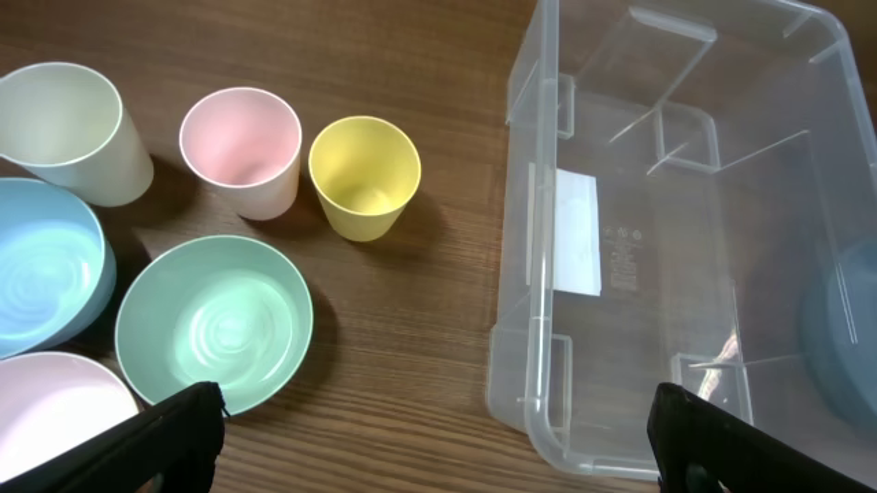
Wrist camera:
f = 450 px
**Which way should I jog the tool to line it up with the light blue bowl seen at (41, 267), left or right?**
left

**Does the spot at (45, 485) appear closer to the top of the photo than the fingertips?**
no

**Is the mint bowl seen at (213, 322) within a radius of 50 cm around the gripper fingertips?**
yes

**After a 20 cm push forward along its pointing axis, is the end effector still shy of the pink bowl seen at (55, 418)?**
no

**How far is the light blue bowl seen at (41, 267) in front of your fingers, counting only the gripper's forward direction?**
205 mm

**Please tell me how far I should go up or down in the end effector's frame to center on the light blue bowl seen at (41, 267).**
79 mm down

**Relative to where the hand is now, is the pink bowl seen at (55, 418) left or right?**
left

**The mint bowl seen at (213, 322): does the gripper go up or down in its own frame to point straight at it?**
down

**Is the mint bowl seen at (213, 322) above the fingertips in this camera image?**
yes

